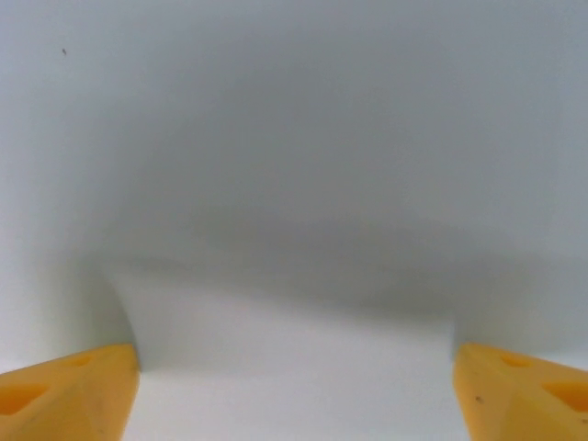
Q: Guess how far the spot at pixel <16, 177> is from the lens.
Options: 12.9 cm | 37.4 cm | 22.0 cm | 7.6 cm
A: 7.6 cm
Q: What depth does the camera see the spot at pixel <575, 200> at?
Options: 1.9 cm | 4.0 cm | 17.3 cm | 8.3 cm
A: 8.3 cm
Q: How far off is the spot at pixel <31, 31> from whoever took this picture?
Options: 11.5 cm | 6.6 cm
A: 6.6 cm
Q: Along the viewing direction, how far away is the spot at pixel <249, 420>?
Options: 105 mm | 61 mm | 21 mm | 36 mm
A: 105 mm
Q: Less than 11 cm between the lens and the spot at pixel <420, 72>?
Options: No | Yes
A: Yes
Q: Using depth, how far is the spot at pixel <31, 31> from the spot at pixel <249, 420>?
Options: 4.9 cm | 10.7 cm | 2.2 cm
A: 10.7 cm
